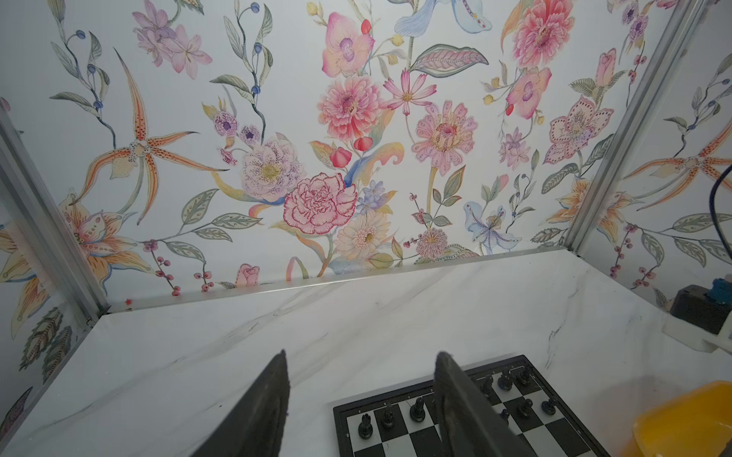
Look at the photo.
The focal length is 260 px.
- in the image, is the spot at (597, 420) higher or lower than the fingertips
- In the image, the spot at (597, 420) appears lower than the fingertips.
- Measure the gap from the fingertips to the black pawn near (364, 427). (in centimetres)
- About 28.5 centimetres from the black pawn near (364, 427).
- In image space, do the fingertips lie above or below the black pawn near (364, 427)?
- The fingertips appear above the black pawn near (364, 427) in the photo.
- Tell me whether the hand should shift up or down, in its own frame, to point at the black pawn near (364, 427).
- Shift down.
